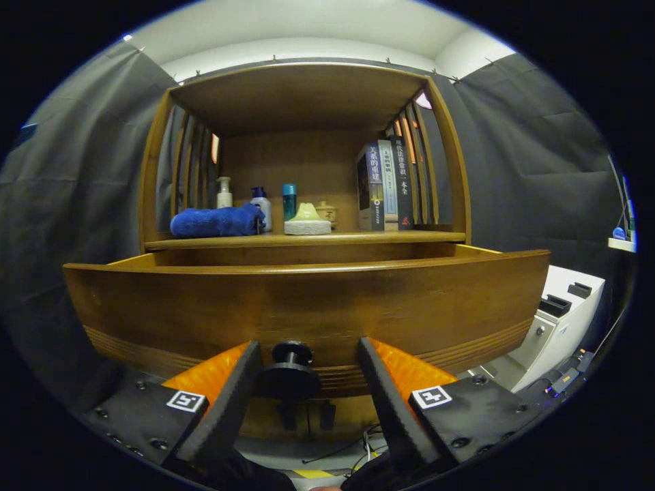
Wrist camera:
How far is the pale sponge-like block near (307,224) to the countertop near (413,237)? [cm] Reply in plain English.
=> Approximately 16.9 cm.
Depth comparison between the spot at pixel (200,376) and the rolled blue towel near (215,221): which is farther? Reply in plain English.
=> The rolled blue towel near (215,221), it's more distant.
camera to the pale sponge-like block near (307,224) distance pls
[cm] Reply in plain English.
=> Around 35.5 cm.
How far does the camera sit from the countertop near (413,237)? [cm] Reply in plain English.
=> 32.7 cm from the camera.
How much farther away does the spot at pixel (368,140) sit than the spot at pixel (263,327)? [cm] Reply in plain English.
=> Roughly 55.0 cm farther from the camera.
Need depth of the spot at pixel (268,242) from the camera. [cm] Reply in plain English.
=> Estimated at 31.9 cm.
Distance of the rolled blue towel near (215,221) relative to the spot at pixel (376,221)? [cm] Reply in plain English.
=> Around 36.5 cm.
Along the viewing direction, how far away is the spot at pixel (376,221)? [cm] Reply in plain English.
=> 53.6 cm or so.
